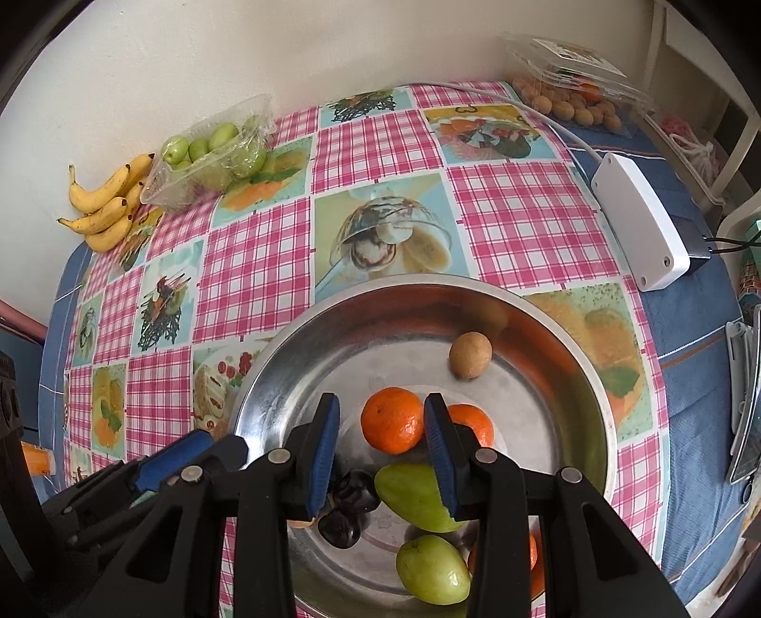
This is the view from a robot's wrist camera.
> Quick check: how far is the steel bowl at [547, 333] from the orange mandarin at [393, 420]?
9.7 cm
> is the brown longan over 1.4 cm wide
Return a boolean.
True
> how far away is the orange mandarin from the camera in this shot
14.5 cm
